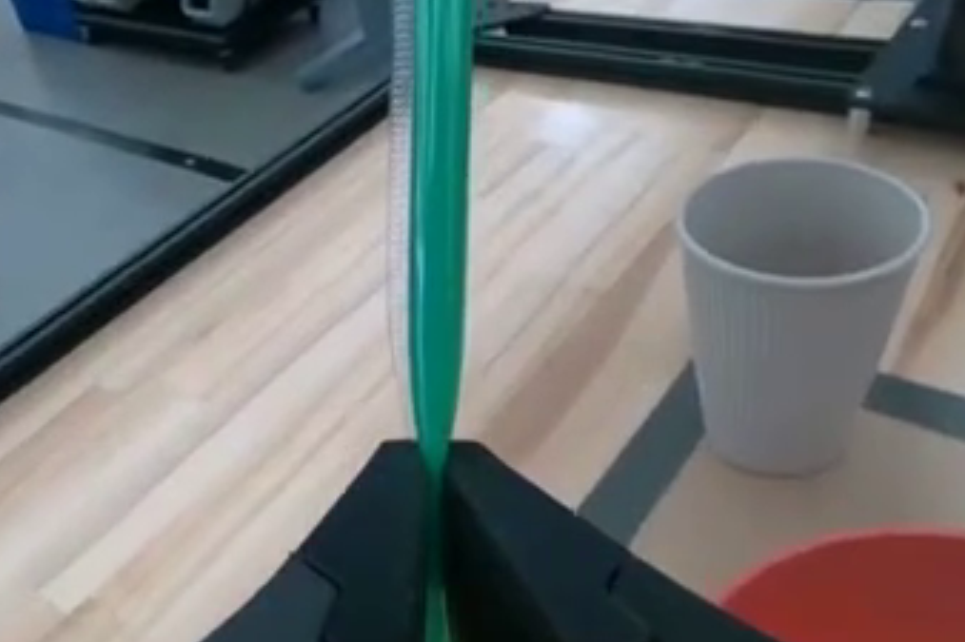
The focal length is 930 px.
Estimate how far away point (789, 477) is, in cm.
37.7
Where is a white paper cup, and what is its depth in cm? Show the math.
Pixel: (806, 226)
Endpoints: (716, 452), (829, 162)
Size in pixels = √((829 − 716)² + (452 − 162)²) = 311 px
Actual size ≈ 12.4 cm
Distance from the camera = focal length × actual size ÷ size in pixels = 930 × 12.4 ÷ 311 = 37.1 cm
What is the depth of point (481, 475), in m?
0.094
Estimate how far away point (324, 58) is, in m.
3.029
